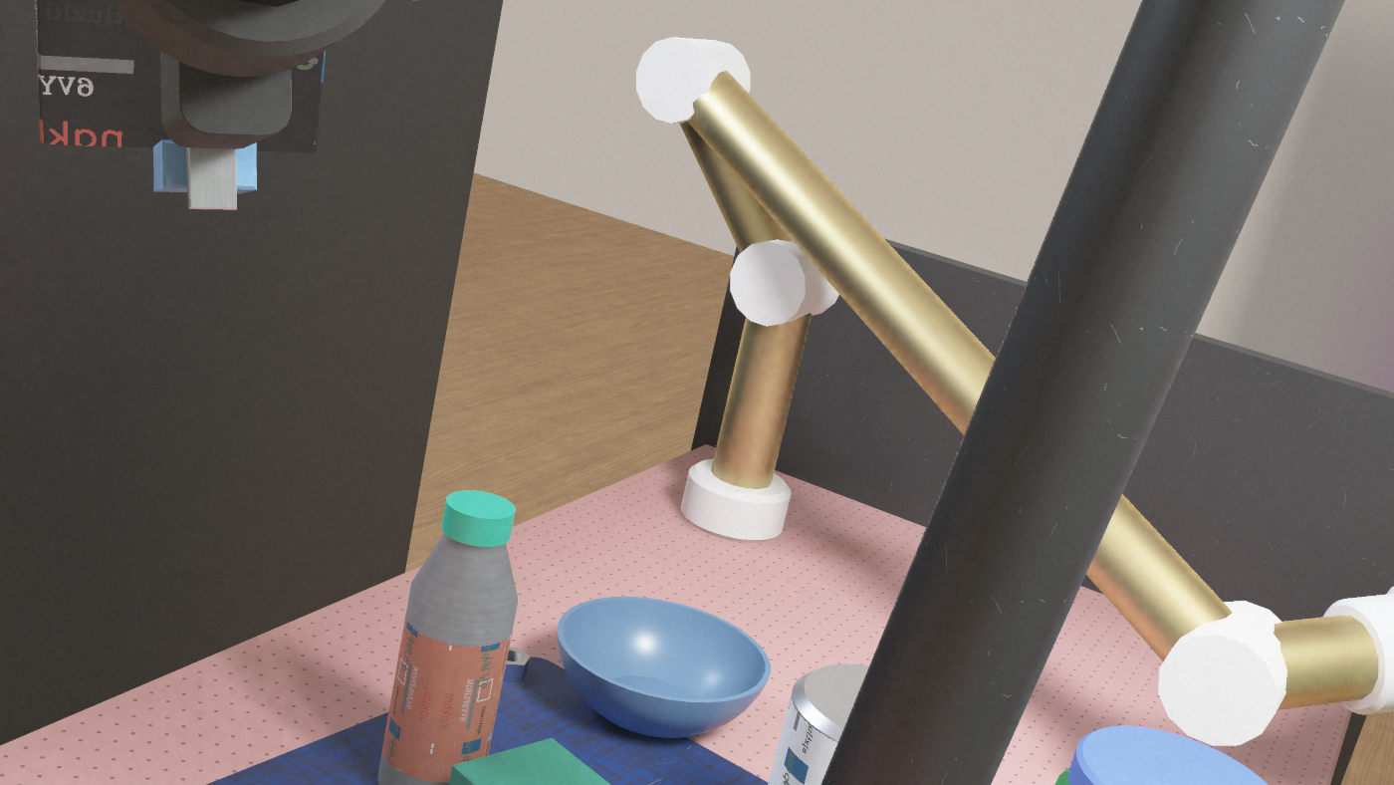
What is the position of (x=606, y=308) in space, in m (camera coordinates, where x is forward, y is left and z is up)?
(4.518, 0.256, 0.239)

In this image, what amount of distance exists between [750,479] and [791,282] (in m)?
0.143

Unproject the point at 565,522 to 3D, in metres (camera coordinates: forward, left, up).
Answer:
(1.048, 0.087, -0.086)

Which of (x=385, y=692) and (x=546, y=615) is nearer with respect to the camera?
(x=385, y=692)

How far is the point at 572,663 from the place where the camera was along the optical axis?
0.787m

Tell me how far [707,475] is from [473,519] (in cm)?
42.9

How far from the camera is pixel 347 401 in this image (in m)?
1.290

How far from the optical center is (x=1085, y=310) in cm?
42.1

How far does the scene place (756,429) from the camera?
1.068m

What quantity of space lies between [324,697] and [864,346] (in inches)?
21.37

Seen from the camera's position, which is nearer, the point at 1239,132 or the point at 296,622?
the point at 1239,132

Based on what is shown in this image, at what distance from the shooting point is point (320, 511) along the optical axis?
4.283ft

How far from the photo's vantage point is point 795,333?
1.051m

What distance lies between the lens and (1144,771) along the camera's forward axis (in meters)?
0.614

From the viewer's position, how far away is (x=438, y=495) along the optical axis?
2.959 metres

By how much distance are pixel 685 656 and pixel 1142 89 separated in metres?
0.521

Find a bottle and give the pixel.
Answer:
(453,646)

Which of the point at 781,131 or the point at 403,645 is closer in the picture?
the point at 403,645
